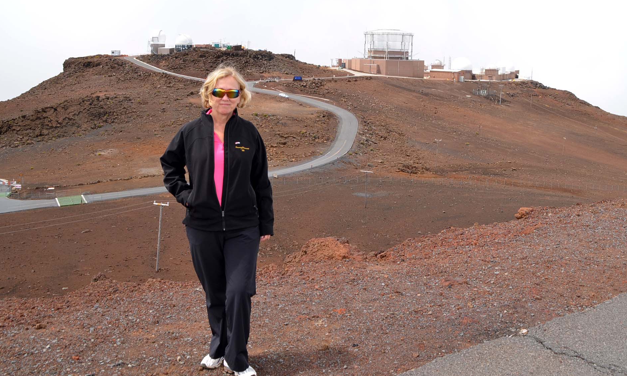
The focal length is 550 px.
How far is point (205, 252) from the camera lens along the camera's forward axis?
4.00 m

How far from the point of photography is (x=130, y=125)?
33429 millimetres

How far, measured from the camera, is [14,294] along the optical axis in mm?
12318

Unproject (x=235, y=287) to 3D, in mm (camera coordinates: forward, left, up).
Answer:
(3947, 557, -715)

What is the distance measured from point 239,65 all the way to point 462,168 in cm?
3076

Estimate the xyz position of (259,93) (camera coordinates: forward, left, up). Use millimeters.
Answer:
(42836, 4190, 7355)

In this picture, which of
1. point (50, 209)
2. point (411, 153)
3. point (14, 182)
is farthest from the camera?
point (411, 153)

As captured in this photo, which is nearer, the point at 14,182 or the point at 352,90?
the point at 14,182

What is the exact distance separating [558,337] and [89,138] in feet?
103

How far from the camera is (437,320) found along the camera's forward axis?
491 cm

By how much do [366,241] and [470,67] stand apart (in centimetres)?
5999

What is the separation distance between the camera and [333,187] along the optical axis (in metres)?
22.8

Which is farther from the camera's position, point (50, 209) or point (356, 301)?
point (50, 209)

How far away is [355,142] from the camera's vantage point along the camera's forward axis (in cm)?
3133

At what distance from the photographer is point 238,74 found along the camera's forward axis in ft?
13.8

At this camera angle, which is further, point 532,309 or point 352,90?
point 352,90

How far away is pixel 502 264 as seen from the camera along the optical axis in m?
6.64

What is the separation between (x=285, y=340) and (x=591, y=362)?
2.41 metres

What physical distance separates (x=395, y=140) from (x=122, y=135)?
16.2 metres

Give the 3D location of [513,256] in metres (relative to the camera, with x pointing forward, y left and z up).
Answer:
(7.03, -2.58, -0.88)

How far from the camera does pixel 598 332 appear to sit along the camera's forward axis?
4.43 m

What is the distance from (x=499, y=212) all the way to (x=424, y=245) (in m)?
10.3

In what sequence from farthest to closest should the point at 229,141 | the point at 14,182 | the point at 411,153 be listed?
1. the point at 411,153
2. the point at 14,182
3. the point at 229,141
